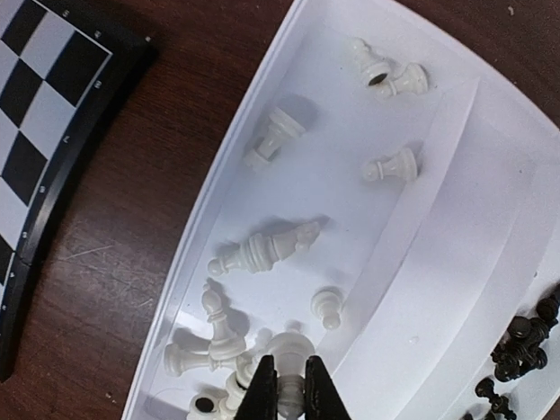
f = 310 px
- Along the viewing direction, how far away is the surface at <396, 138>?
a. 5.5 inches
b. 3.1 inches
c. 1.7 inches
d. 1.0 inches
- a
- Find the distance between the surface at <255, 352> and the camera.
a. 1.4 inches
b. 2.8 inches
c. 6.0 inches
- c
- distance from camera to the surface at <240, 56>?
a. 9.4 inches
b. 3.1 inches
c. 5.4 inches
d. 1.8 inches
- c
- I'd like the distance from the camera to the surface at <141, 114>.
a. 16.8 inches
b. 29.4 inches
c. 9.7 inches
d. 5.5 inches
- d
- How far back from the lens is the surface at <247, 368>?
a. 2.7 inches
b. 3.9 inches
c. 5.8 inches
d. 1.8 inches
- c
- The surface at <342, 210> is how far from the camera?
a. 3.1 inches
b. 19.4 inches
c. 5.7 inches
d. 10.5 inches
- c
